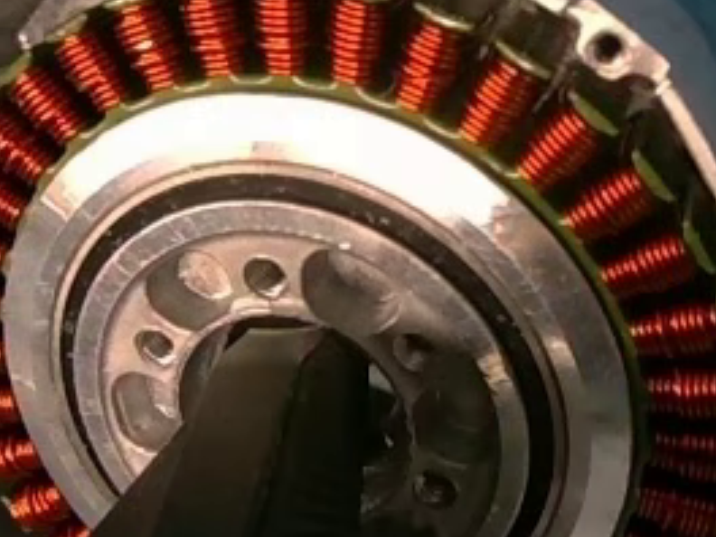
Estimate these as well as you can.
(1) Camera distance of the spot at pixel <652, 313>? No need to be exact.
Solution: around 9 cm
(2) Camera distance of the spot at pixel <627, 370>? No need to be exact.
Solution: around 9 cm
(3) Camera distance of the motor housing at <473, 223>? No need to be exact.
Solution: around 9 cm
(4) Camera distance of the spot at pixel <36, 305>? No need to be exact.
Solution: around 11 cm
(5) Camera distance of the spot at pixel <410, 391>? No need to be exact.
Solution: around 9 cm
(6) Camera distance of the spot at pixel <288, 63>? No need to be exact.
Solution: around 9 cm
